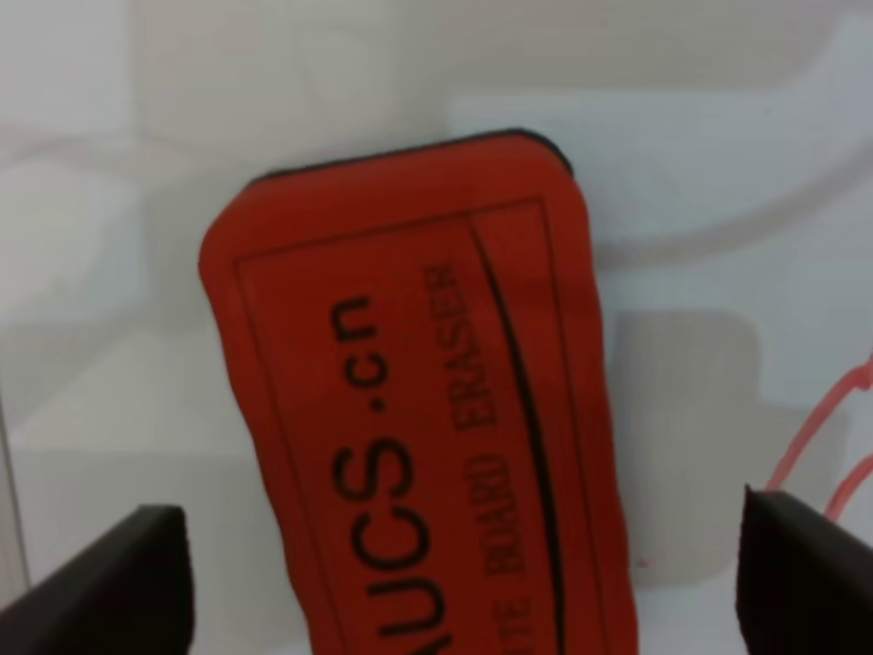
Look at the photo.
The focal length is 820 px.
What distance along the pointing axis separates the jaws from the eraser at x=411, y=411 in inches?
0.4 in.
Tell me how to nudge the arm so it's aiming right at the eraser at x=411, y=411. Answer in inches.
0.3 in to the left / 0.6 in up.
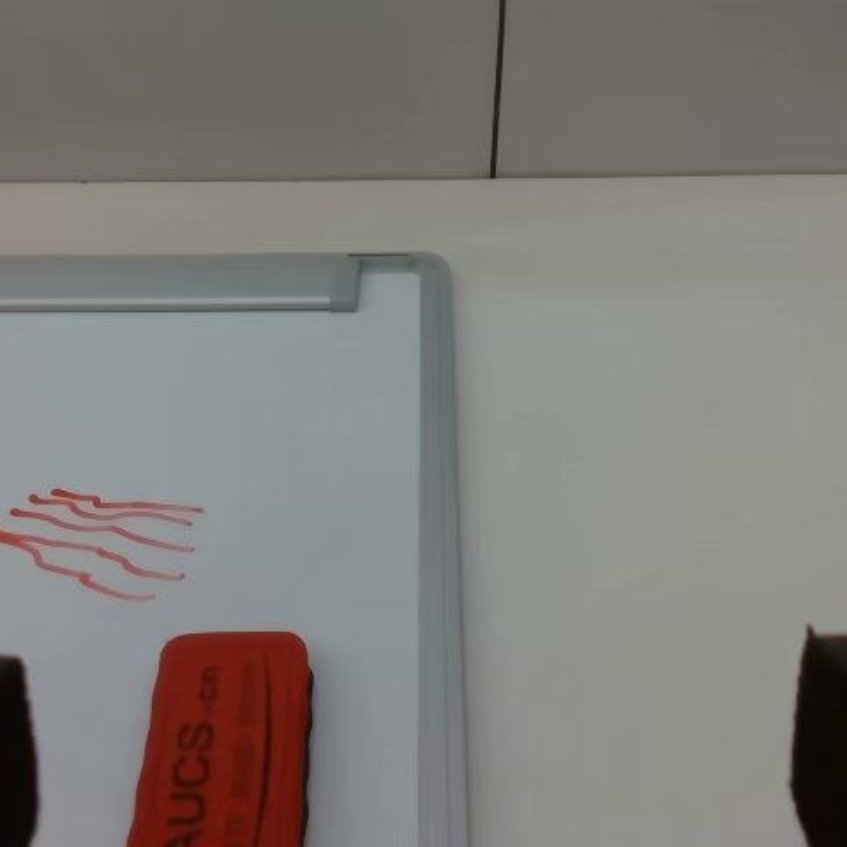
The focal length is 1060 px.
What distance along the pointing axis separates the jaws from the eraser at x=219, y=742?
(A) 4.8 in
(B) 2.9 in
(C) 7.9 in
(C) 7.9 in
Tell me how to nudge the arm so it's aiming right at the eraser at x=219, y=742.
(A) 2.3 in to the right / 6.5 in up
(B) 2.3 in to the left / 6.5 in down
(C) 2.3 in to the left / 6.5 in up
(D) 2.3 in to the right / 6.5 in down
(B) 2.3 in to the left / 6.5 in down
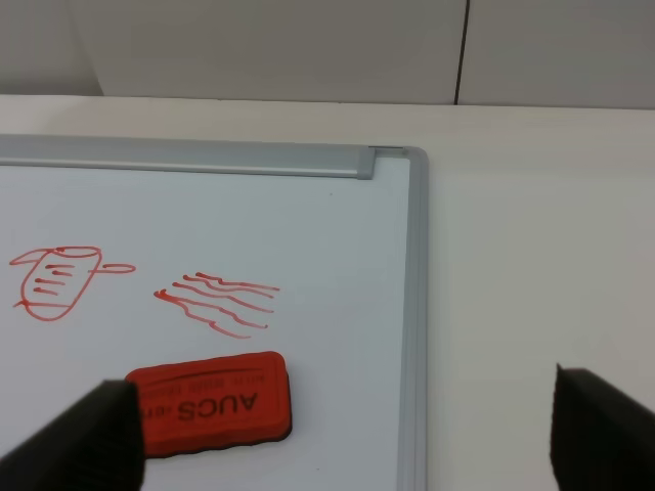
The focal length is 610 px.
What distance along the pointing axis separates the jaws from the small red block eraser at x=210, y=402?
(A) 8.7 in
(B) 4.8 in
(A) 8.7 in
